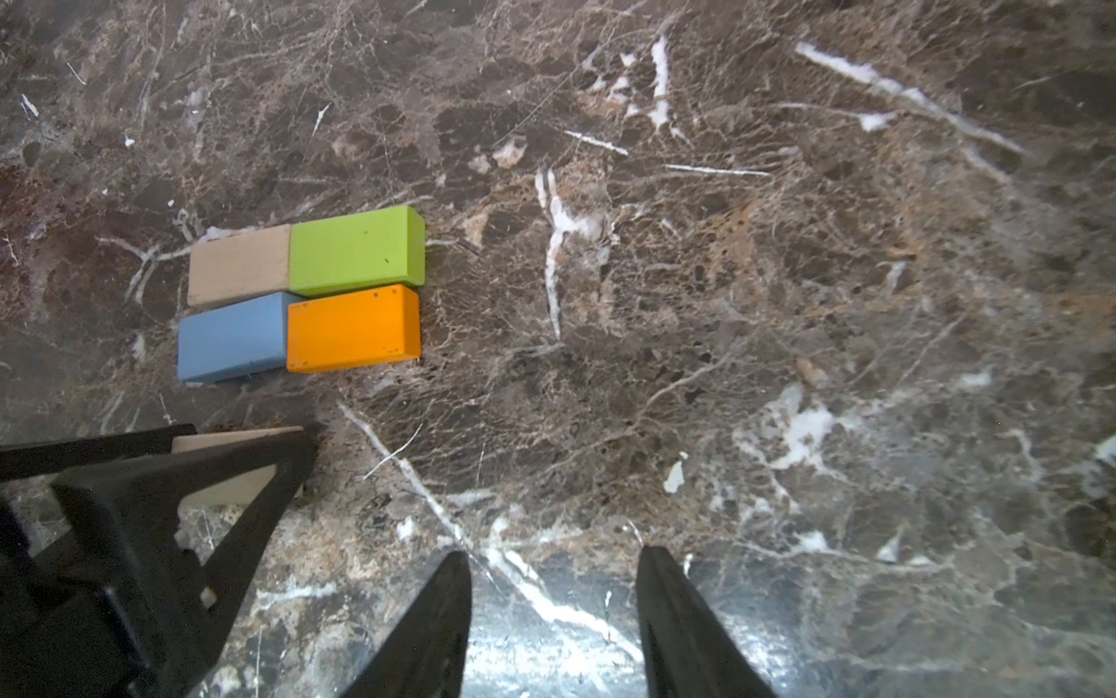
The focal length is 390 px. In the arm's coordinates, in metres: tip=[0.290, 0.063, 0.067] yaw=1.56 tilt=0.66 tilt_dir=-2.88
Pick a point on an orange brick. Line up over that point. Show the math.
Orange brick: at (351, 330)
Going straight down, the gripper lands at: (589, 513)
Gap right in the picture ≈ -0.101 m
Gap up in the picture ≈ 0.068 m
Picture right, in the arm's axes = (cos(yaw), sin(yaw)) = (cos(1.56), sin(1.56)) = (0.011, 1.000)
Picture up, in the arm's axes = (-sin(yaw), cos(yaw)) = (-1.000, 0.011)
Move = gap right * picture right + gap up * picture up = -0.101 * (0.011, 1.000) + 0.068 * (-1.000, 0.011) = (-0.069, -0.100) m
New position = tip + move = (0.290, 0.063) + (-0.069, -0.100) = (0.221, -0.037) m
Length of the move = sqrt((-0.069)^2 + (-0.100)^2) = 0.121 m
Already lined up (within 0.02 m)? 0.121 >= 0.02, so no
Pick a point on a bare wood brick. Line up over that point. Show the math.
Bare wood brick: at (239, 263)
Going straight down, the gripper lands at: (589, 513)
Gap right in the picture ≈ -0.165 m
Gap up in the picture ≈ 0.100 m
Picture right, in the arm's axes = (cos(yaw), sin(yaw)) = (cos(1.56), sin(1.56)) = (0.011, 1.000)
Picture up, in the arm's axes = (-sin(yaw), cos(yaw)) = (-1.000, 0.011)
Move = gap right * picture right + gap up * picture up = -0.165 * (0.011, 1.000) + 0.100 * (-1.000, 0.011) = (-0.102, -0.164) m
New position = tip + move = (0.290, 0.063) + (-0.102, -0.164) = (0.188, -0.101) m
Length of the move = sqrt((-0.102)^2 + (-0.164)^2) = 0.193 m
Already lined up (within 0.02 m)? 0.193 >= 0.02, so no
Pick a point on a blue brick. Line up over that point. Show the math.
Blue brick: at (233, 337)
Going straight down, the gripper lands at: (589, 513)
Gap right in the picture ≈ -0.163 m
Gap up in the picture ≈ 0.067 m
Picture right, in the arm's axes = (cos(yaw), sin(yaw)) = (cos(1.56), sin(1.56)) = (0.011, 1.000)
Picture up, in the arm's axes = (-sin(yaw), cos(yaw)) = (-1.000, 0.011)
Move = gap right * picture right + gap up * picture up = -0.163 * (0.011, 1.000) + 0.067 * (-1.000, 0.011) = (-0.069, -0.162) m
New position = tip + move = (0.290, 0.063) + (-0.069, -0.162) = (0.221, -0.099) m
Length of the move = sqrt((-0.069)^2 + (-0.162)^2) = 0.176 m
Already lined up (within 0.02 m)? 0.176 >= 0.02, so no
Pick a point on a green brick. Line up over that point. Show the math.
Green brick: at (355, 251)
Going straight down, the gripper lands at: (589, 513)
Gap right in the picture ≈ -0.101 m
Gap up in the picture ≈ 0.101 m
Picture right, in the arm's axes = (cos(yaw), sin(yaw)) = (cos(1.56), sin(1.56)) = (0.011, 1.000)
Picture up, in the arm's axes = (-sin(yaw), cos(yaw)) = (-1.000, 0.011)
Move = gap right * picture right + gap up * picture up = -0.101 * (0.011, 1.000) + 0.101 * (-1.000, 0.011) = (-0.102, -0.100) m
New position = tip + move = (0.290, 0.063) + (-0.102, -0.100) = (0.188, -0.037) m
Length of the move = sqrt((-0.102)^2 + (-0.100)^2) = 0.143 m
Already lined up (within 0.02 m)? 0.143 >= 0.02, so no
